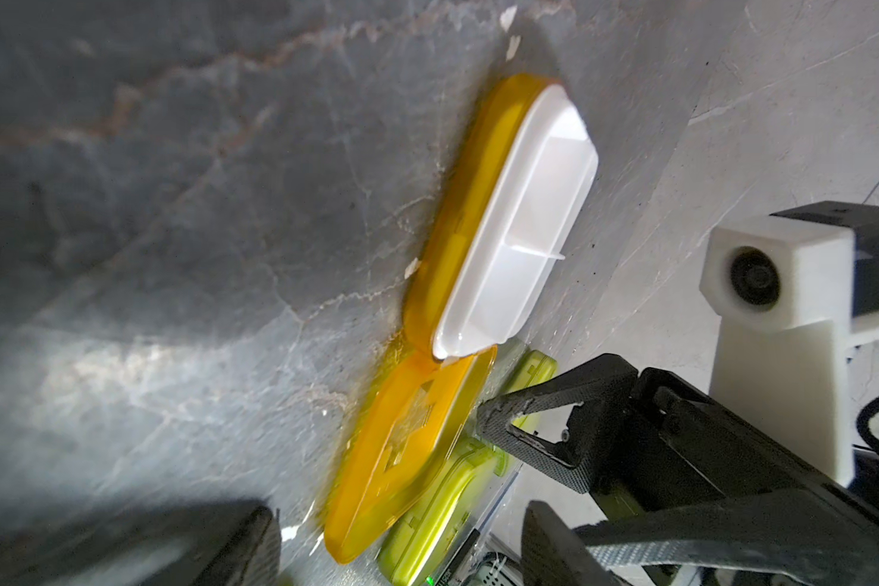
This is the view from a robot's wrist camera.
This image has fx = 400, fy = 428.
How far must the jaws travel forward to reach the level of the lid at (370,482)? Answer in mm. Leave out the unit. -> 21
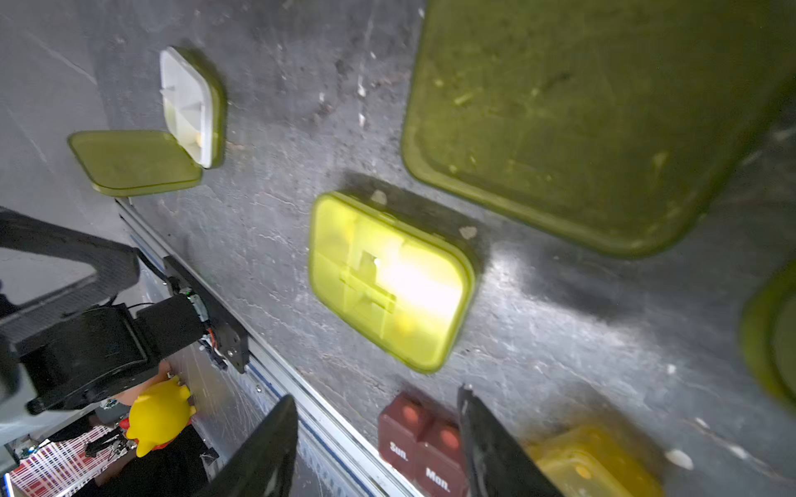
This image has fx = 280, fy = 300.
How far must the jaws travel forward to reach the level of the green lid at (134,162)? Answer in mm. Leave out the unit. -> 155
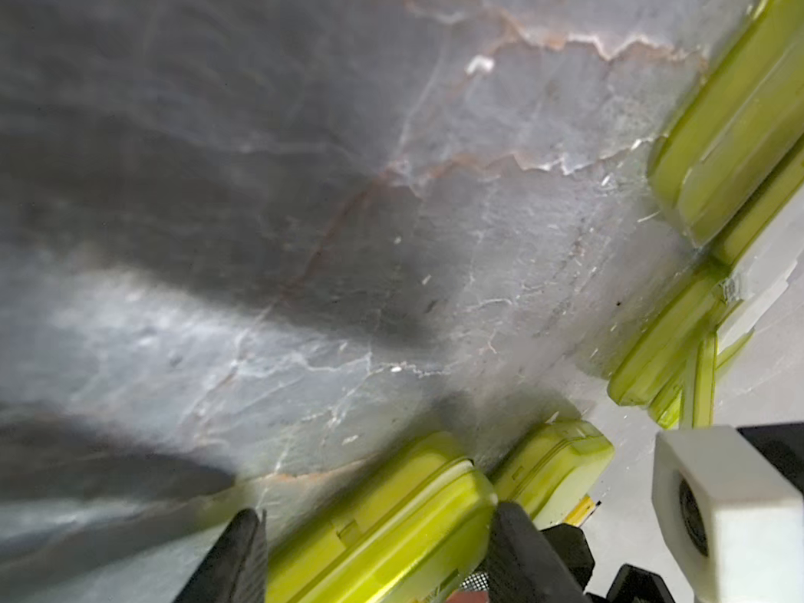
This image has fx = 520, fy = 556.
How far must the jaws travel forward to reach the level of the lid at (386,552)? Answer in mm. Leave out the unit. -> 9
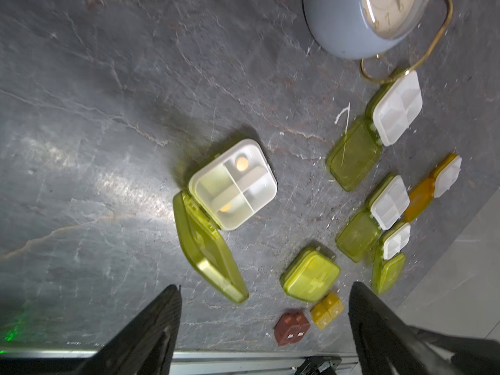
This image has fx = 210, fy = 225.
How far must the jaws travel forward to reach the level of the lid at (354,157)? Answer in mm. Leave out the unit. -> 169
